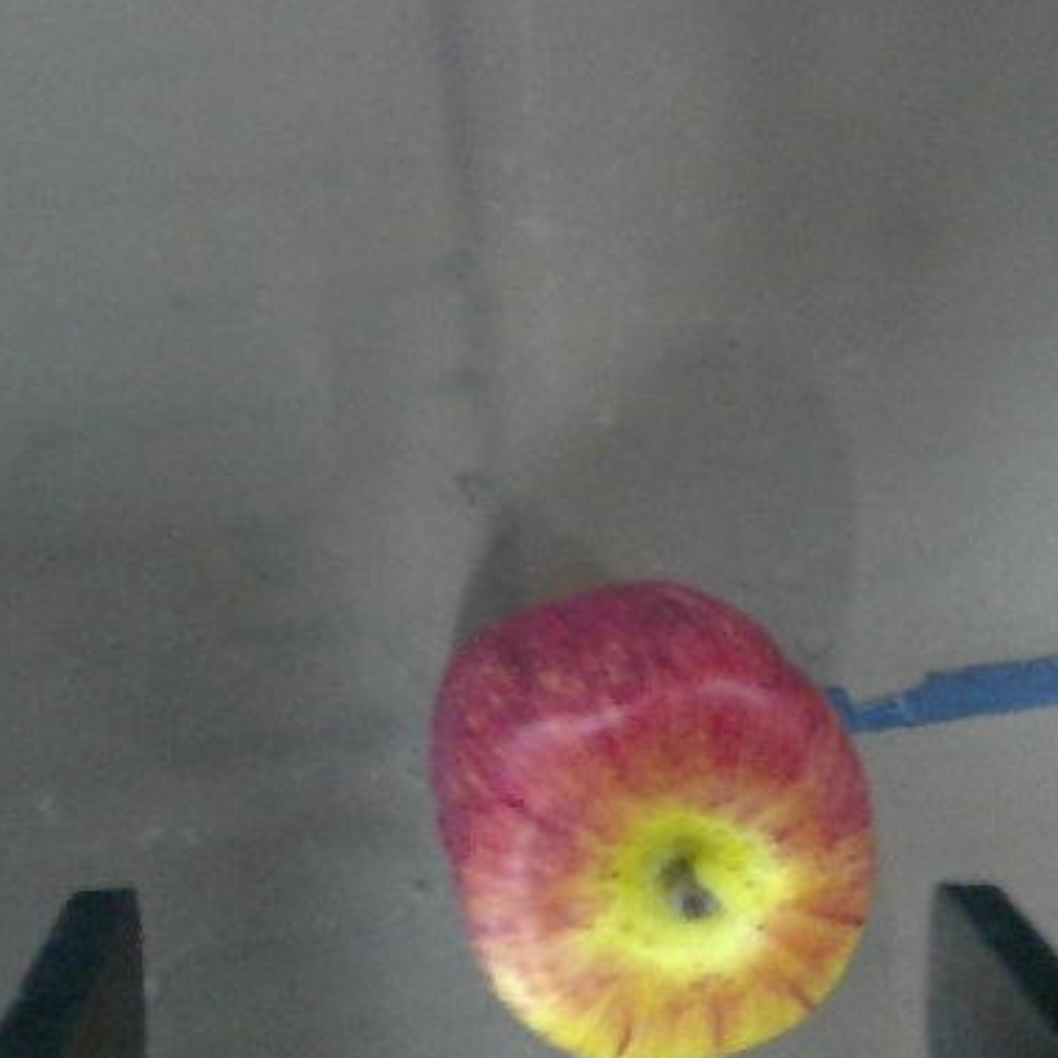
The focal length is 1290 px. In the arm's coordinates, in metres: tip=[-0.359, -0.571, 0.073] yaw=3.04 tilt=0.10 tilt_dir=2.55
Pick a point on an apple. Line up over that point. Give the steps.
Apple: at (652, 786)
Spot straight below the gripper: (513, 815)
Error right in the image ≈ 0.020 m
Error up in the image ≈ 0.005 m
Image right, in the arm's axes = (cos(yaw), sin(yaw)) = (cos(3.04), sin(3.04)) = (-0.995, 0.101)
Image up, in the arm's axes = (-sin(yaw), cos(yaw)) = (-0.101, -0.995)
Move = error right * image right + error up * image up = 0.020 * (-0.995, 0.101) + 0.005 * (-0.101, -0.995) = (-0.020, -0.003) m
New position = tip + move = (-0.359, -0.571) + (-0.020, -0.003) = (-0.379, -0.574) m
Distance to move = sqrt((-0.020)^2 + (-0.003)^2) = 0.02022 m
Already lined up (within 0.02 m)? 0.02022 >= 0.02, so no
